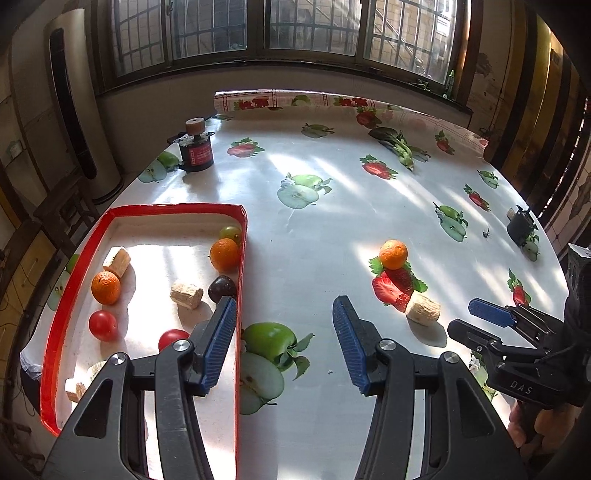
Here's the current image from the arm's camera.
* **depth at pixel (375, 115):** 531 millimetres
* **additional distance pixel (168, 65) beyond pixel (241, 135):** 616 millimetres
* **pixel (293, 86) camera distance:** 1095 millimetres
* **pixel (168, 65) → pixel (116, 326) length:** 1749 millimetres
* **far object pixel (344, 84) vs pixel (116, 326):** pixel (344, 84)
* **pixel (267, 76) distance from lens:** 1070 millimetres
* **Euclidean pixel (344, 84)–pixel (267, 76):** 442 millimetres
